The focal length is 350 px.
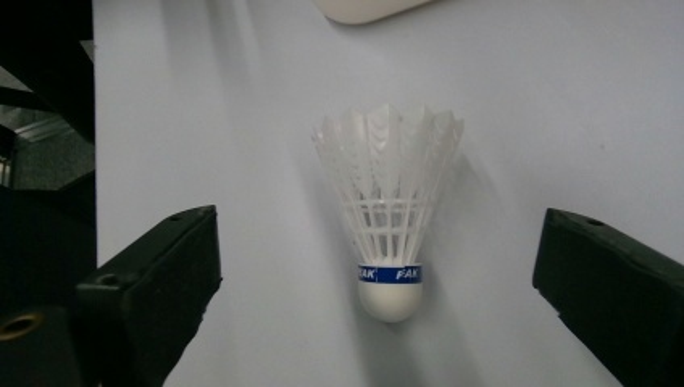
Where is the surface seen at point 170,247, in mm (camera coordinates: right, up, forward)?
(-35, -11, 70)

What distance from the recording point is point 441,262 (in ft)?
0.51

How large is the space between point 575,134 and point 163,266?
0.607 feet

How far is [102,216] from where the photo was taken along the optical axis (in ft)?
0.66

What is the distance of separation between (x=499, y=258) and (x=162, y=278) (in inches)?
5.33

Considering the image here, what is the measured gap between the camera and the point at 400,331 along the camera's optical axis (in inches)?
5.83

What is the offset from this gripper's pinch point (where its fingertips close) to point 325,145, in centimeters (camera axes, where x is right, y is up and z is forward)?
(-1.5, 2.5, 2.6)

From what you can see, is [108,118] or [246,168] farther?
[108,118]

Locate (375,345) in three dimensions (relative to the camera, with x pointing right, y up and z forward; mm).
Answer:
(14, -64, 148)

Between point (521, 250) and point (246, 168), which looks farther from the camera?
point (246, 168)

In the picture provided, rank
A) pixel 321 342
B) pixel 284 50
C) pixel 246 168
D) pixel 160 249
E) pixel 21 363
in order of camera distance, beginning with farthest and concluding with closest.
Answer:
pixel 284 50 > pixel 246 168 > pixel 321 342 > pixel 160 249 > pixel 21 363

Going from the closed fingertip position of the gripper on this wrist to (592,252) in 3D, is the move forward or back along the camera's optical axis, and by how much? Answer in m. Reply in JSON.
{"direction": "back", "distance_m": 0.039}

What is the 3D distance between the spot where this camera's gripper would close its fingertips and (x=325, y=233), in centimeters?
6.3

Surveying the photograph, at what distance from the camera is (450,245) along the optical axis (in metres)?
0.16

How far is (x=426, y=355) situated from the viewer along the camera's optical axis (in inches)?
5.62

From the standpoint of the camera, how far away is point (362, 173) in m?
0.13

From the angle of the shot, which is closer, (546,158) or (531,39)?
(546,158)

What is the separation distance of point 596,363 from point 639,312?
0.09m

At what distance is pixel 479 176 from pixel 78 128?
1.555 ft

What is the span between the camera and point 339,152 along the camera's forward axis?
133 mm

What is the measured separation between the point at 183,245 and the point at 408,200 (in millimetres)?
80

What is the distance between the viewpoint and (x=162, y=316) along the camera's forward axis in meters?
0.07

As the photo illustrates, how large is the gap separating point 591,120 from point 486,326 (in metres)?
0.11

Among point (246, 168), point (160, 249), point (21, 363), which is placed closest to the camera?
point (21, 363)

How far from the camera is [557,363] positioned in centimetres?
13.3

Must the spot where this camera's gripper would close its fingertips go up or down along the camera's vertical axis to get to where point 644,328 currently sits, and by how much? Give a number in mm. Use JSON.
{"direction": "down", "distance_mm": 18}

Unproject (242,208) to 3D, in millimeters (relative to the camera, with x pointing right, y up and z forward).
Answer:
(-52, -8, 185)
